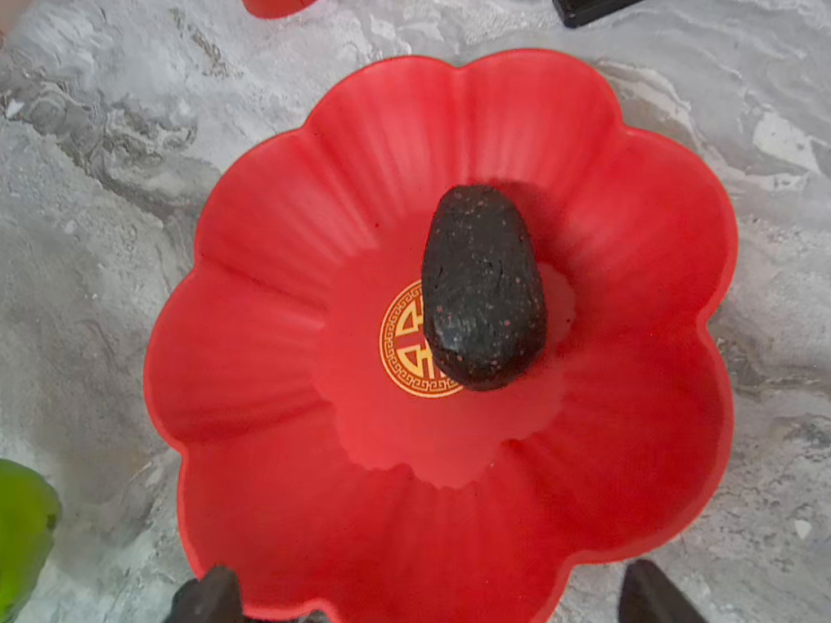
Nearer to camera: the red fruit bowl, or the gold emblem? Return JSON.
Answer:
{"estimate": "red fruit bowl"}
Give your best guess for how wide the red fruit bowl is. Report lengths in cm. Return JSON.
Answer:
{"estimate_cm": 24.4}
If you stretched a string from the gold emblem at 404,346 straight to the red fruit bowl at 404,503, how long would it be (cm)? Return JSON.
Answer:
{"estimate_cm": 7.0}
